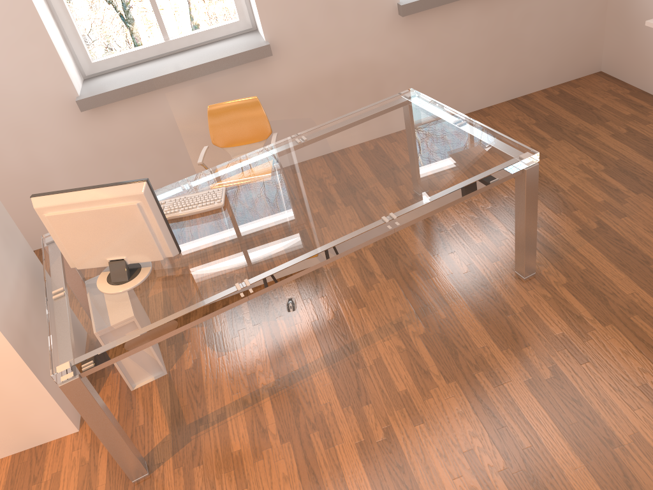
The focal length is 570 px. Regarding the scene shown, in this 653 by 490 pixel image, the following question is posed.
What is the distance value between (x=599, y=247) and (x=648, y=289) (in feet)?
1.25

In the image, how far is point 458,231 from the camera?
345 centimetres

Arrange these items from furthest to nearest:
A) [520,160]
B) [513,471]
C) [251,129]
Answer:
[251,129] → [520,160] → [513,471]

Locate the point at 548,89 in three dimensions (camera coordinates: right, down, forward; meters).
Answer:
(1.83, -1.28, 4.67)

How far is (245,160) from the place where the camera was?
3.11 metres

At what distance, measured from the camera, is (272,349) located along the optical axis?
9.79 ft

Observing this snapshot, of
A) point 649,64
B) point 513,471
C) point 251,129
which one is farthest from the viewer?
point 649,64

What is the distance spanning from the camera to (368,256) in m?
3.43

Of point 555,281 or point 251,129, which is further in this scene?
point 251,129

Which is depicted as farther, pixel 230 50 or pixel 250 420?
pixel 230 50

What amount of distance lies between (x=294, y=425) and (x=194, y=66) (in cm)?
246

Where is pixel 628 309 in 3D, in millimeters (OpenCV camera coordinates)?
(1454, 309, 2723)

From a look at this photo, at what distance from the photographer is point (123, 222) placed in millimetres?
2293

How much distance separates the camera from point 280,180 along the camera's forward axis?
113 inches

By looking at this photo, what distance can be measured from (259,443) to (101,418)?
27.3 inches

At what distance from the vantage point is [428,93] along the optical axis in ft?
14.6

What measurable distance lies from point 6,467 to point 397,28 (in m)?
3.61

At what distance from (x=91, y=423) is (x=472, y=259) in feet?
6.92

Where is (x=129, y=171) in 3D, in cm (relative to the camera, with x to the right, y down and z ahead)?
(-144, -54, 415)

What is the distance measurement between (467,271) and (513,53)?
2.20m

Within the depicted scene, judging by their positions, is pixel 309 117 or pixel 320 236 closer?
pixel 320 236

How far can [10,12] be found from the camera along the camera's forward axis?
134 inches

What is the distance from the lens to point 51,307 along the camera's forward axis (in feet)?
7.87
